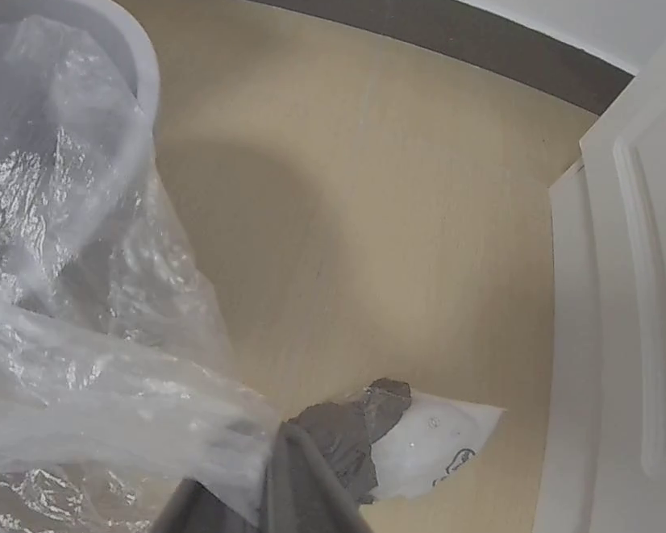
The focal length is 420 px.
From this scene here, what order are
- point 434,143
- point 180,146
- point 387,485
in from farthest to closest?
1. point 434,143
2. point 180,146
3. point 387,485

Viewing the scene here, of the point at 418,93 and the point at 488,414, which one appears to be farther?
the point at 418,93

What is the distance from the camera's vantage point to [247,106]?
1.545ft

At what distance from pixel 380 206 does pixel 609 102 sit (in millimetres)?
461

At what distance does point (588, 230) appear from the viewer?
0.41 metres

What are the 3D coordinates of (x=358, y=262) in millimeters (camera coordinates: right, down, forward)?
(25, -4, 416)

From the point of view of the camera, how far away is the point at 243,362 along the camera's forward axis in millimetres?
351

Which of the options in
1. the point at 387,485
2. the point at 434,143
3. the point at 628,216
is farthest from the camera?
the point at 434,143

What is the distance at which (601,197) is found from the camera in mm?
383

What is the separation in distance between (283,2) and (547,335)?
57.5 centimetres

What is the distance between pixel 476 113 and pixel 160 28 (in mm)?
471

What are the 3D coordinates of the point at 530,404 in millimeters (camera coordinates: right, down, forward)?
(196, 137, 396)

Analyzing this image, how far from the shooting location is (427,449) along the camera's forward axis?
282mm

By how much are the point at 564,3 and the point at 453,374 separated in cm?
50.1

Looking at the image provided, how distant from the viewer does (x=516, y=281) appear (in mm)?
450

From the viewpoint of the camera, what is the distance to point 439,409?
0.30 meters

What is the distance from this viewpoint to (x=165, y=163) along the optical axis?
0.41 m

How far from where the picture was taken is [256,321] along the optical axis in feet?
1.21

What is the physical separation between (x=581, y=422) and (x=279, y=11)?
2.117ft

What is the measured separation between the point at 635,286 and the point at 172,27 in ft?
2.07

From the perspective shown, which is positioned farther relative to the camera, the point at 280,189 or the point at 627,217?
the point at 280,189

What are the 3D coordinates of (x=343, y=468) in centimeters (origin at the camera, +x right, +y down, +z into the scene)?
(0.9, 11.8, 23.5)
